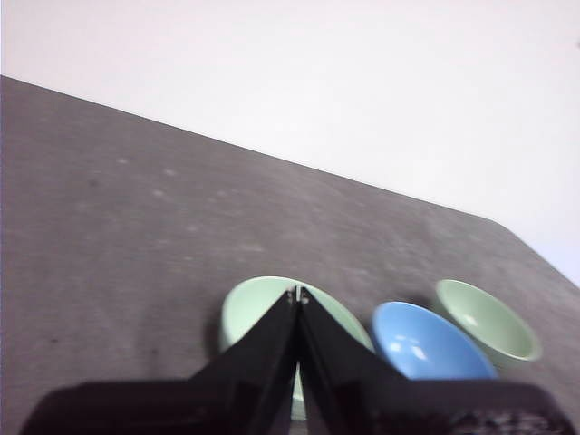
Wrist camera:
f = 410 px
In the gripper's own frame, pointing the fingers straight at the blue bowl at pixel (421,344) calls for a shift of 14.4 cm to the right and 23.1 cm down.
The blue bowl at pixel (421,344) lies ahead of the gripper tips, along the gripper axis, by 27.9 cm.
